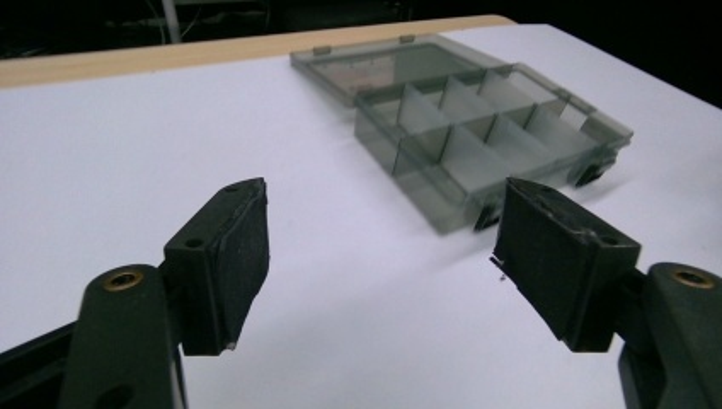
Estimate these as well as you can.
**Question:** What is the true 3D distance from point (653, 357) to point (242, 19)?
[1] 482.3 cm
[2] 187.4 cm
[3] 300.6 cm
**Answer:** [2] 187.4 cm

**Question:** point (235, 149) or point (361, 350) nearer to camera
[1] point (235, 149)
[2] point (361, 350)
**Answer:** [2] point (361, 350)

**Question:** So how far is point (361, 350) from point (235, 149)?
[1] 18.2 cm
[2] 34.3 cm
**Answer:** [1] 18.2 cm

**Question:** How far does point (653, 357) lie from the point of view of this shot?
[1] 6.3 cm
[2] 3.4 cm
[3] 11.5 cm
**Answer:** [1] 6.3 cm

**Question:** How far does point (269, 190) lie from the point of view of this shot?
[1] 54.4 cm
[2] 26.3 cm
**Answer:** [2] 26.3 cm

